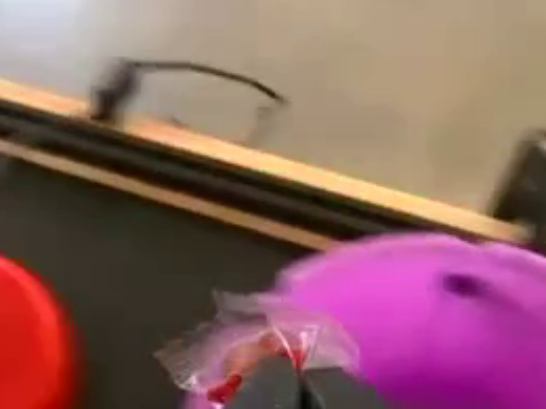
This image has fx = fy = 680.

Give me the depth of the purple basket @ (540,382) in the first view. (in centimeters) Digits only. 29
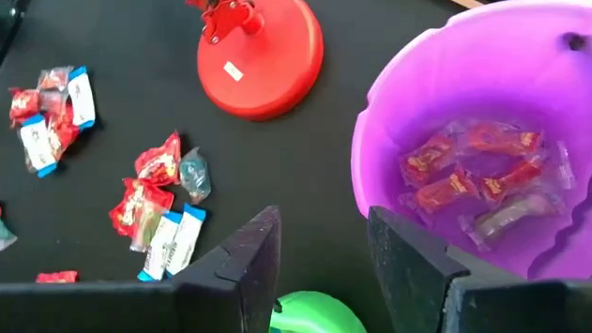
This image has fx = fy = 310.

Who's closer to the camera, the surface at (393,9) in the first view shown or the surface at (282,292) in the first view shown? surface at (282,292) in the first view shown
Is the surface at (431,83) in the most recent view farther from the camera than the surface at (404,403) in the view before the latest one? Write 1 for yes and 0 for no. 0
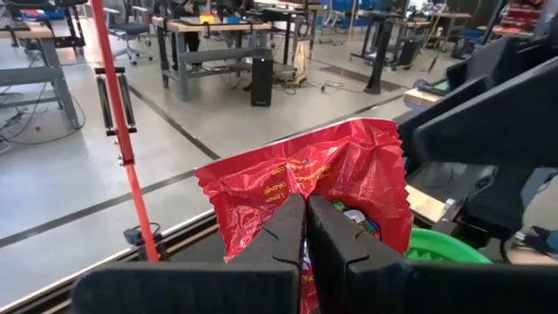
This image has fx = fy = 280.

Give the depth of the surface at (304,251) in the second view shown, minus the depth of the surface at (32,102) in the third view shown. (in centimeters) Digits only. -228
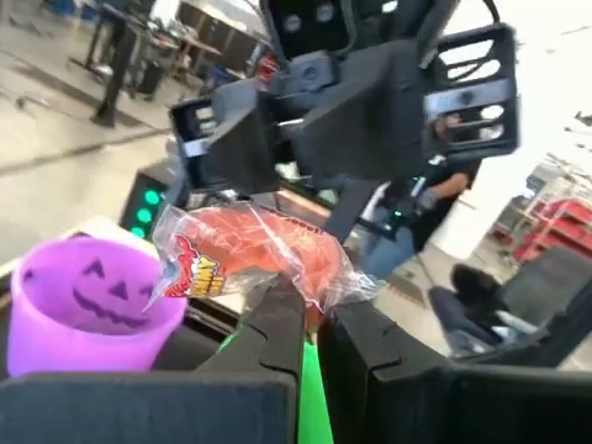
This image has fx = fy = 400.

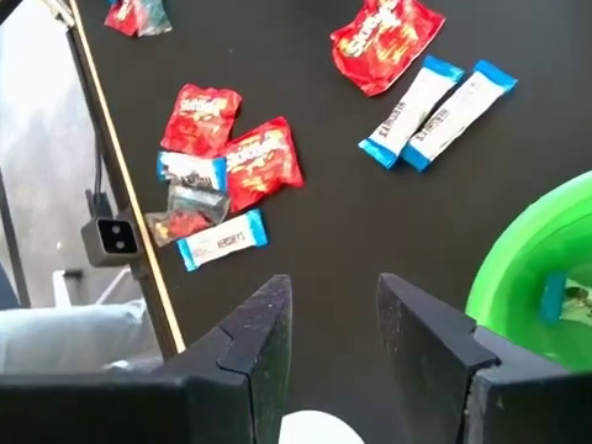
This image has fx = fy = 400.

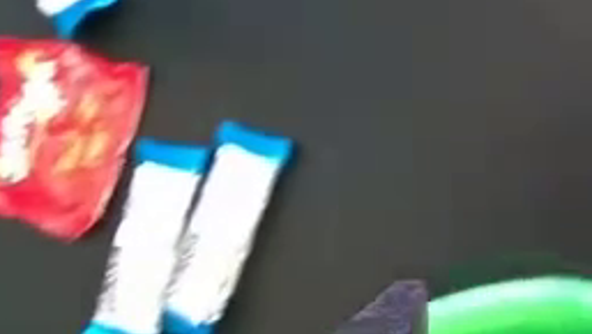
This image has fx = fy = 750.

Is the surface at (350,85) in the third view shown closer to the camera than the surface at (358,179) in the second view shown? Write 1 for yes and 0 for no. 0
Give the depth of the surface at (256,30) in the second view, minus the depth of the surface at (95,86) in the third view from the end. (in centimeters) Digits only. -446
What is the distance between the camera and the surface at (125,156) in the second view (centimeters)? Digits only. 42
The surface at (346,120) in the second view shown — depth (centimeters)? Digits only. 32
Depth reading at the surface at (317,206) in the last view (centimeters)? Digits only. 33
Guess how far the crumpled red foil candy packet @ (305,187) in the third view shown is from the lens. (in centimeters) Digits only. 11
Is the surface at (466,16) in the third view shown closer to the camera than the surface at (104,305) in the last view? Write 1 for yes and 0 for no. 0
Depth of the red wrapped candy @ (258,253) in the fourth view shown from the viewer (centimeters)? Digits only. 10
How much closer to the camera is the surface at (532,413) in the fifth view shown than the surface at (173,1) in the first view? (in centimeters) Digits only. 173
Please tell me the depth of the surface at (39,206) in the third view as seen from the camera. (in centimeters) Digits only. 177
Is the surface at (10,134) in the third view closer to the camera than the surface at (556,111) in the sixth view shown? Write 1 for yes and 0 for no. 0
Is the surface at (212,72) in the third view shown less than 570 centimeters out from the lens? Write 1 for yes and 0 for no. 1
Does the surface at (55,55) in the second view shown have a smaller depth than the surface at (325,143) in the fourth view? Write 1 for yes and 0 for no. 0
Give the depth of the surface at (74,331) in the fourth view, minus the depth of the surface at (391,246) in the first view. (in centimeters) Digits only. 9
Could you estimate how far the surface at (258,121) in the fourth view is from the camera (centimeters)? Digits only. 20
